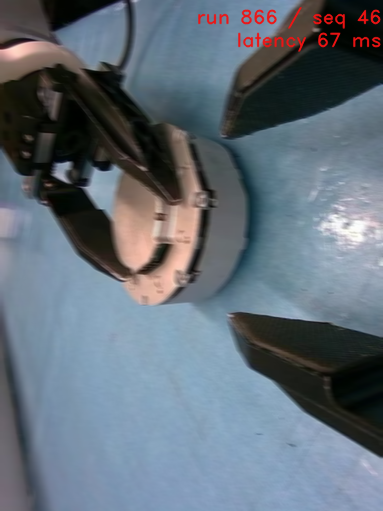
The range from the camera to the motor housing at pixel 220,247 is 13 centimetres.
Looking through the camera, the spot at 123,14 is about 27 centimetres away.
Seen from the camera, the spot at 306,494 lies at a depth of 12 centimetres.
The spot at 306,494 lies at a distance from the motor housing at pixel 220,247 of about 10 centimetres.
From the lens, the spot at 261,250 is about 14 centimetres away.
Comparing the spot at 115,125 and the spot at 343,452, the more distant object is the spot at 115,125.
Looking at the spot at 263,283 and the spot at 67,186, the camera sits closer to the spot at 263,283.
